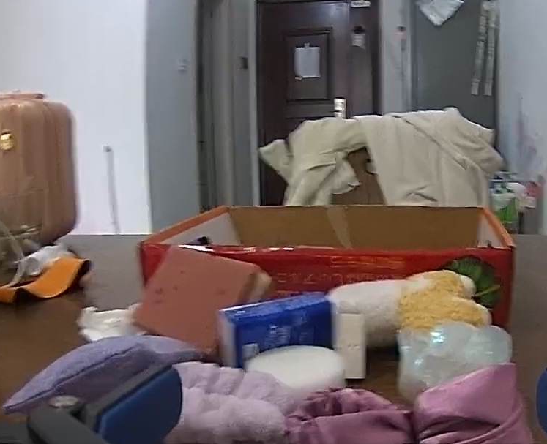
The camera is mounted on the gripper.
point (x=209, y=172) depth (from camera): 4.12 m
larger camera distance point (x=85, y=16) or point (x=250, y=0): point (x=250, y=0)
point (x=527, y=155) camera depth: 2.21 m
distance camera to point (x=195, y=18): 3.57 m
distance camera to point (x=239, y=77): 4.56 m
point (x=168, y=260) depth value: 0.42 m
